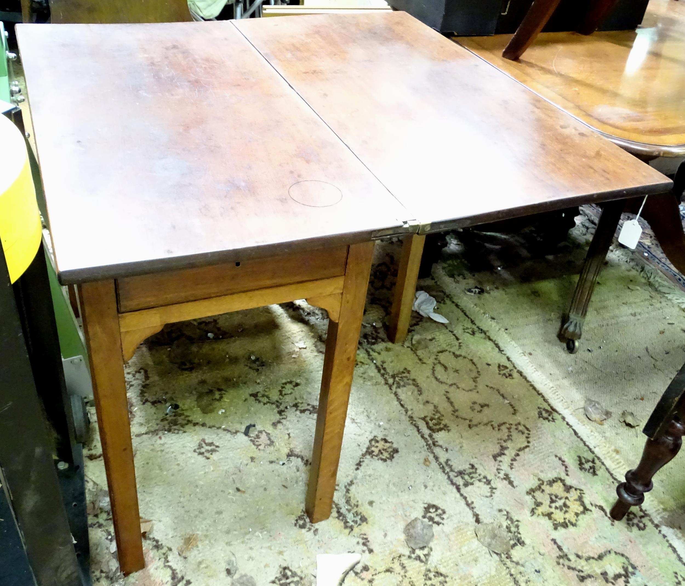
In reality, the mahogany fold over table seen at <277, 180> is 3ft wide.
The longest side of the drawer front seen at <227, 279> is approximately 1ft.
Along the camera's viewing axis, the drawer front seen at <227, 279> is 4ft out.
